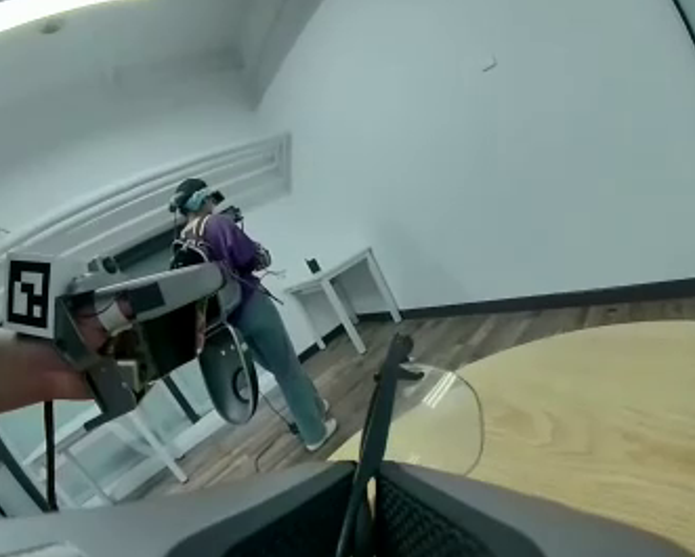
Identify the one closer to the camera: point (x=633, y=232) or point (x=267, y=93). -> Point (x=633, y=232) is the nearer one.
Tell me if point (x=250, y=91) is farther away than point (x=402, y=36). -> Yep
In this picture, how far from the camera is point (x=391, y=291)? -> 2.81m from the camera.
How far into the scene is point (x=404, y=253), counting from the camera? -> I'd say 2.48m.
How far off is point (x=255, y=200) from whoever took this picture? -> Depth: 3.18m.
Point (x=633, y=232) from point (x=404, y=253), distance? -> The distance is about 1.57m.
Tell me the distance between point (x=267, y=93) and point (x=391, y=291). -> I get 2.24m.
